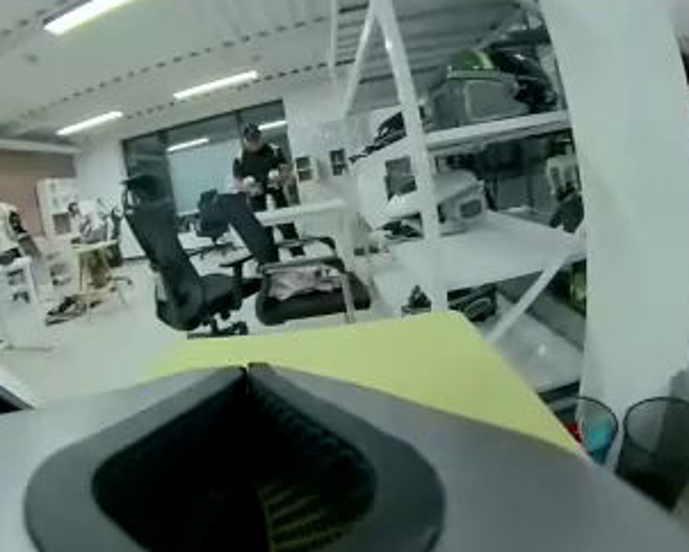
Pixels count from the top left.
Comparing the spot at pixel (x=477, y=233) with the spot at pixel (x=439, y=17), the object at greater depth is the spot at pixel (x=477, y=233).
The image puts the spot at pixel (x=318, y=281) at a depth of 1.6 metres.
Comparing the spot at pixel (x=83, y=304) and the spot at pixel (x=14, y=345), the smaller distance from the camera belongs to the spot at pixel (x=14, y=345).
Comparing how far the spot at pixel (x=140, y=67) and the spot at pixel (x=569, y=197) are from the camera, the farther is the spot at pixel (x=140, y=67).
